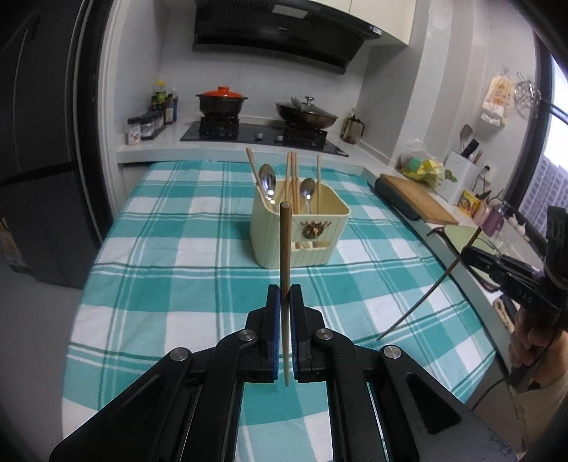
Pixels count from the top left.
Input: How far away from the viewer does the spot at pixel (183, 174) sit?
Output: Around 0.64 metres.
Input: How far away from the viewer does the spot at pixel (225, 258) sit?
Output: Around 0.41 metres.
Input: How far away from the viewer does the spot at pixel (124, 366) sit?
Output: Around 0.20 metres.
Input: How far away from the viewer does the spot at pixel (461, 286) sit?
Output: Around 0.44 metres.
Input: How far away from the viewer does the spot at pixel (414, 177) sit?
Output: Around 0.91 metres.
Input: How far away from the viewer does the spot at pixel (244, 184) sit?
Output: Around 0.66 metres.
